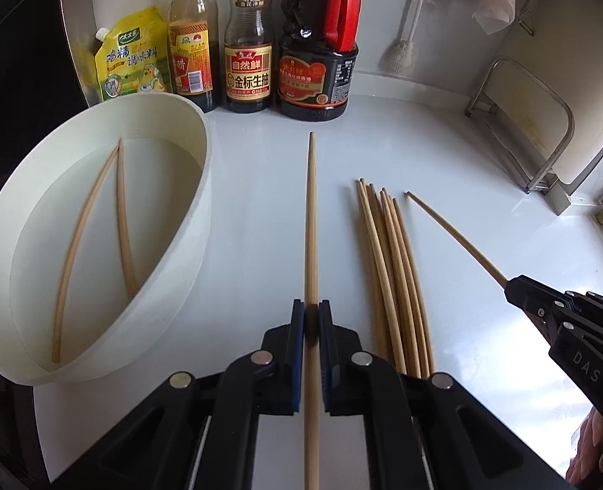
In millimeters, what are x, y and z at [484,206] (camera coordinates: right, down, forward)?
(234, -49, 272)

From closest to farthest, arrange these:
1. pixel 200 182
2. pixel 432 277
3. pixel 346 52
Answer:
pixel 200 182 < pixel 432 277 < pixel 346 52

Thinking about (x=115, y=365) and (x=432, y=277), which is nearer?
(x=115, y=365)

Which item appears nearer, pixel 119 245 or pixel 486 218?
pixel 119 245

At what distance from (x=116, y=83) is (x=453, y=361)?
52.8 cm

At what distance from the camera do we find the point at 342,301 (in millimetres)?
198

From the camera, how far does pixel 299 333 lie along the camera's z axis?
0.309ft

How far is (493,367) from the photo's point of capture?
17.0 cm

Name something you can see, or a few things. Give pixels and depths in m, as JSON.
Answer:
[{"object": "bundled chopsticks", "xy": [396, 280], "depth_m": 0.205}]

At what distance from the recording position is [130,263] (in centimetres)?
16.9

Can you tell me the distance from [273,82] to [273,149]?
112 mm

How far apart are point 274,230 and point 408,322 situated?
13.5cm

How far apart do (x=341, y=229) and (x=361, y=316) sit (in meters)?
0.080

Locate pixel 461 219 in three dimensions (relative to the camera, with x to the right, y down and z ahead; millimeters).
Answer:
(181, -29, 255)

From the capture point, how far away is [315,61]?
0.241 metres

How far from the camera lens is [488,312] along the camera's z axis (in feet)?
0.650

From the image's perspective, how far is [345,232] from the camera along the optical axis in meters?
0.231

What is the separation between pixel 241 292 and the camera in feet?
0.637
